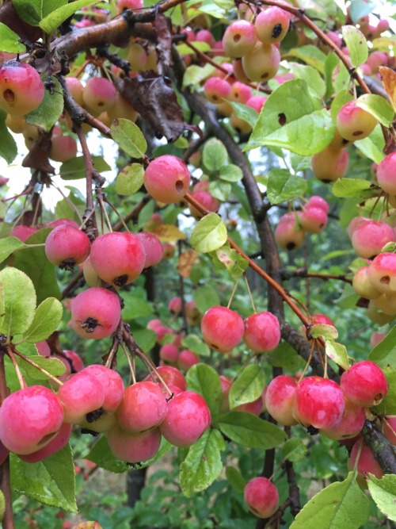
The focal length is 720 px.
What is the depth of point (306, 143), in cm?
39.5
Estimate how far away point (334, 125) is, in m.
0.412
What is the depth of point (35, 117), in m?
0.372
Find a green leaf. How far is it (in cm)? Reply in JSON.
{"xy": [293, 121], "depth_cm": 39.7}
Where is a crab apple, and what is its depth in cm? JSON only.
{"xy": [185, 419], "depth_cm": 33.4}
